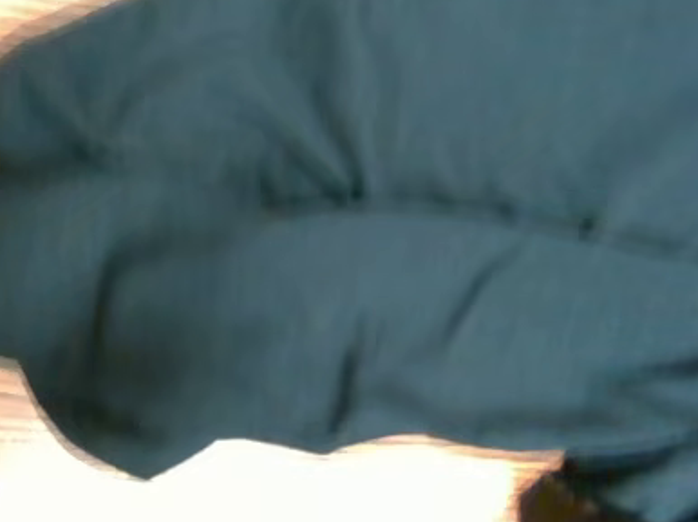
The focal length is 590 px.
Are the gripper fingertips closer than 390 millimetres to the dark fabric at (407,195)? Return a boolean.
true
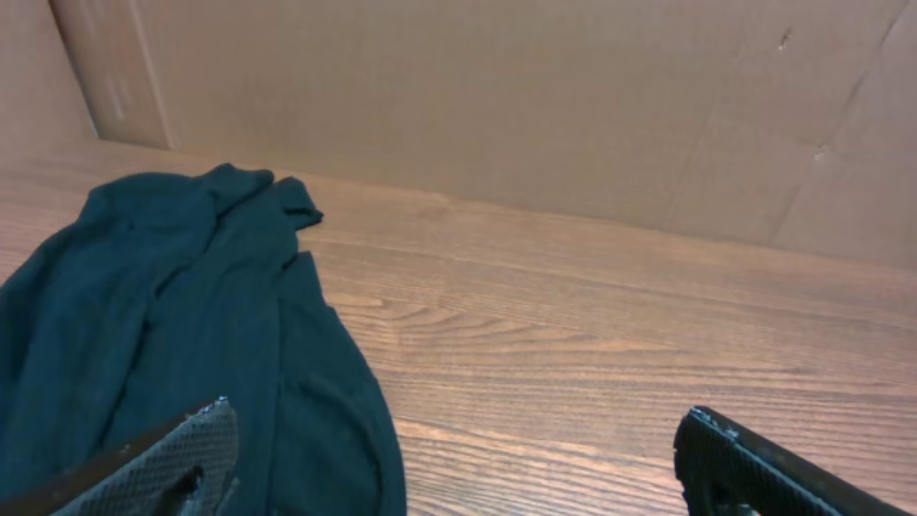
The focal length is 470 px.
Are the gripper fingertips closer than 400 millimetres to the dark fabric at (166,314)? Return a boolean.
true
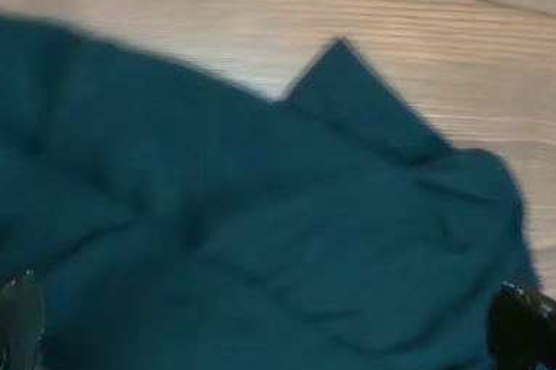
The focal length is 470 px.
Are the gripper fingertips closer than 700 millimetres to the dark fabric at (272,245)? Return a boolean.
true
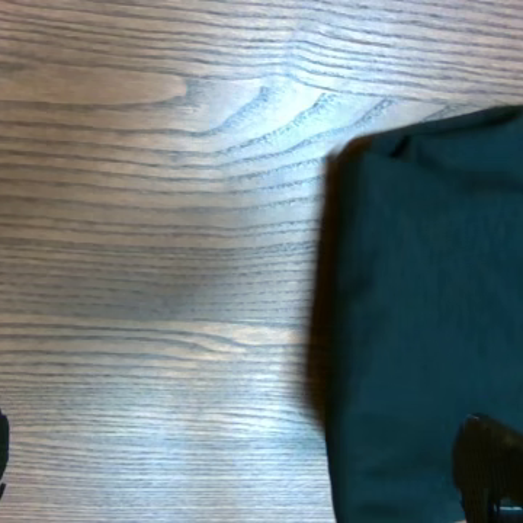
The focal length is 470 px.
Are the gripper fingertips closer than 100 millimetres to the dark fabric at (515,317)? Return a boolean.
false
